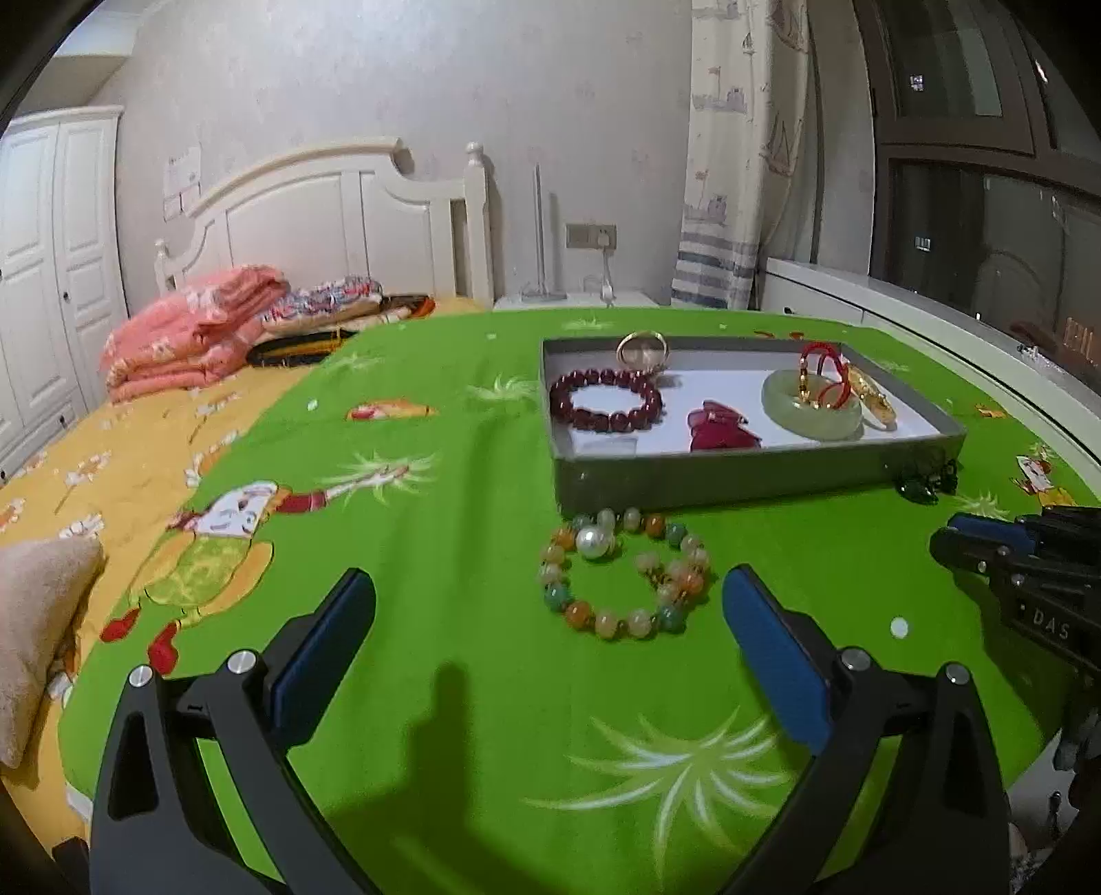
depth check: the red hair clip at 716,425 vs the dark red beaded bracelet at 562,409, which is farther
The dark red beaded bracelet.
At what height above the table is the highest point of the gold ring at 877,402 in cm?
Around 3.6 cm.
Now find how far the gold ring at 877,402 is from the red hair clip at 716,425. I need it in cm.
Around 14.9 cm.
